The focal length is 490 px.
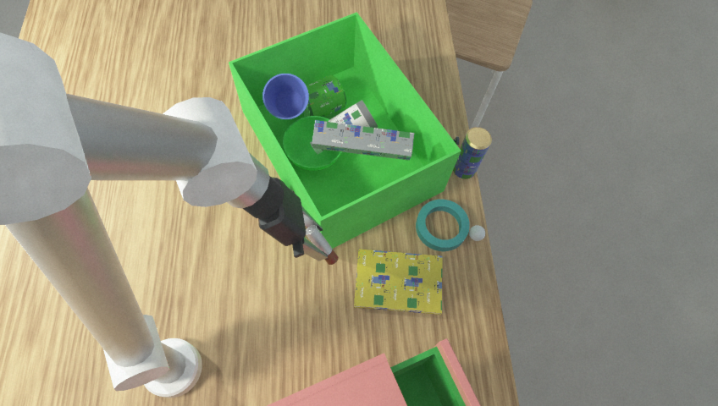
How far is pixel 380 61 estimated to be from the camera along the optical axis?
1.067 meters

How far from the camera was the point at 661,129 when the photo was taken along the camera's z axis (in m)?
2.310

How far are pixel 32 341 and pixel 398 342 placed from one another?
0.683 metres

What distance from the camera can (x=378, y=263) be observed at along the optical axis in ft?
3.276

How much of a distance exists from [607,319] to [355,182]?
1370mm

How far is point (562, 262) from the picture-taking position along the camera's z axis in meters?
2.009

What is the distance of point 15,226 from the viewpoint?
33.3 centimetres

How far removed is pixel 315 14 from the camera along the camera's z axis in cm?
129.7

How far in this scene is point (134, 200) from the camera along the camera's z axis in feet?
3.449

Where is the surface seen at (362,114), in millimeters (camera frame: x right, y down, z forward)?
(8, -179, 1002)

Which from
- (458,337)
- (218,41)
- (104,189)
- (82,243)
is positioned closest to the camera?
(82,243)

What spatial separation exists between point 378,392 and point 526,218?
1.622m

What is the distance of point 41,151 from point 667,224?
2.362m

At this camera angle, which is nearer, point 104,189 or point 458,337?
point 458,337

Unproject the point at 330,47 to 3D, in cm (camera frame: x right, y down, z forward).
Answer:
(-6.4, -35.2, 112.1)

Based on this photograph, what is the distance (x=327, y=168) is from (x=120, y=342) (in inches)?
23.76

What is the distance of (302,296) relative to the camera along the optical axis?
97.6cm

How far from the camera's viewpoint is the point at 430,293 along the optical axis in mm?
976

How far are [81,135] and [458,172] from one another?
871 millimetres

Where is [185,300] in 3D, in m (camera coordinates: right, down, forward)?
(-0.337, 0.191, 0.964)

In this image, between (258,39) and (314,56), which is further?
(258,39)

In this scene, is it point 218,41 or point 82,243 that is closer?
point 82,243

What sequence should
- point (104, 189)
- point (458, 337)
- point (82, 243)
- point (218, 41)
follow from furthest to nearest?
1. point (218, 41)
2. point (104, 189)
3. point (458, 337)
4. point (82, 243)
